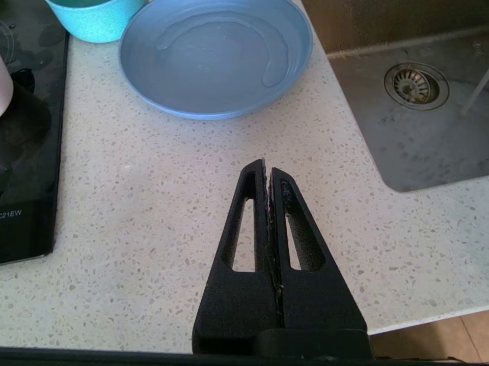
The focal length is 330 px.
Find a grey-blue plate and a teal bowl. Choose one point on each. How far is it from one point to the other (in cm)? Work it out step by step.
Grey-blue plate: at (216, 52), depth ≈ 38.8 cm
Teal bowl: at (94, 19), depth ≈ 37.2 cm
Offset across the image ≈ 14.2 cm
Depth offset = 38.8 - 37.2 = 1.6 cm
Total distance = sqrt(offset across the image^2 + depth offset^2) = sqrt(14.2^2 + 1.6^2) = 14.3 cm
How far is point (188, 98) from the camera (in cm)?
34.7
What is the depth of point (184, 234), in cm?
28.0
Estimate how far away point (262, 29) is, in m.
0.39
